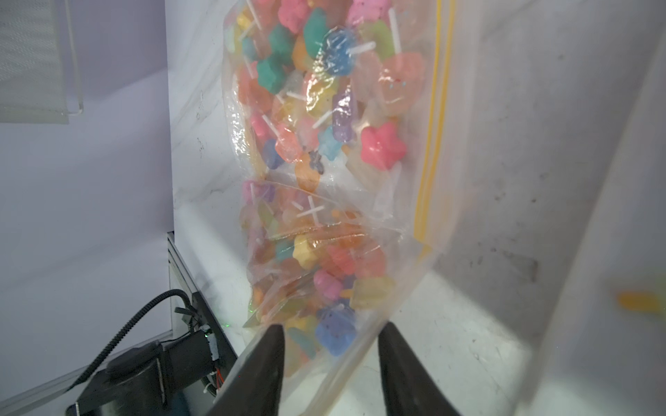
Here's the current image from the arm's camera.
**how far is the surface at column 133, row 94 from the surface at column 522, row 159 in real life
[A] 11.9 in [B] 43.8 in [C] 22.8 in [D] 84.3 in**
[C] 22.8 in

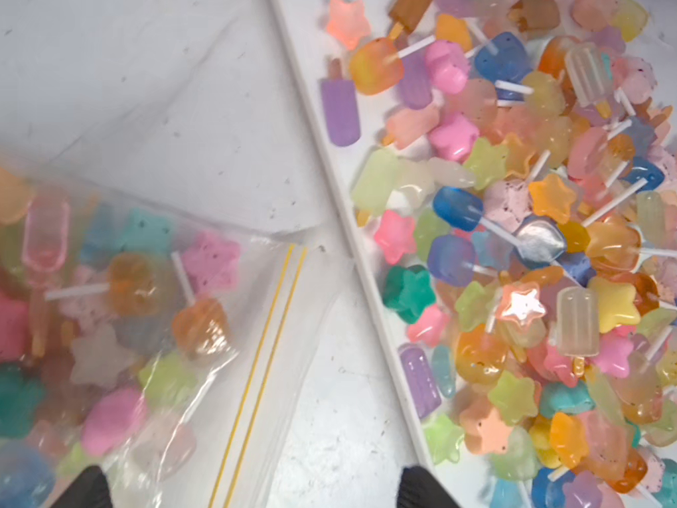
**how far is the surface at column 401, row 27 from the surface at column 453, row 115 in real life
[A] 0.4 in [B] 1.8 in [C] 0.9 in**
[B] 1.8 in

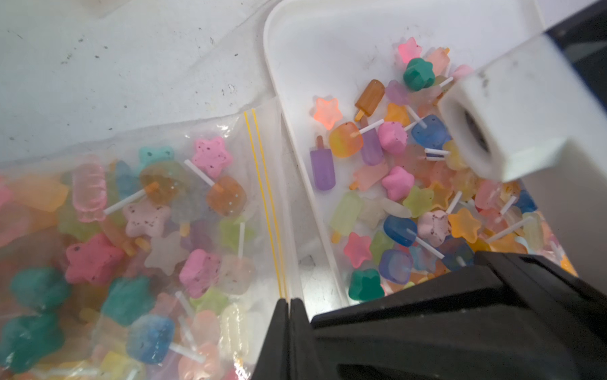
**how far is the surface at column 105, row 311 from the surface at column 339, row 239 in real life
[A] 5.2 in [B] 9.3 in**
[A] 5.2 in

